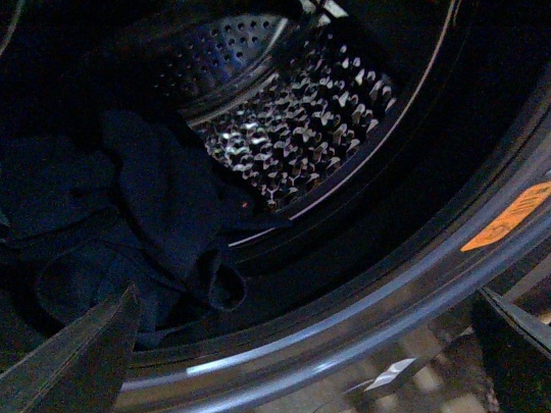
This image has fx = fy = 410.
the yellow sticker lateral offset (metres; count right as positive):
0.16
